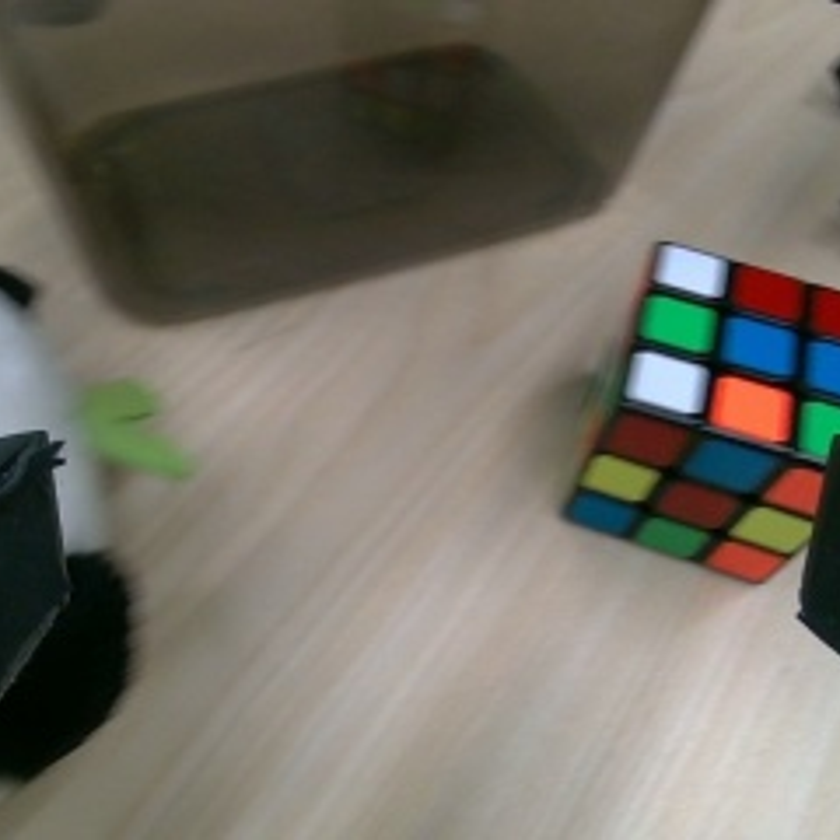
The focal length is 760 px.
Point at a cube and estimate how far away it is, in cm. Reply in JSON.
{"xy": [729, 414], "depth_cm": 16.5}
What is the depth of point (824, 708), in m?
0.19
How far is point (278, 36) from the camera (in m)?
0.17
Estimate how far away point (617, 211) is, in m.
0.28
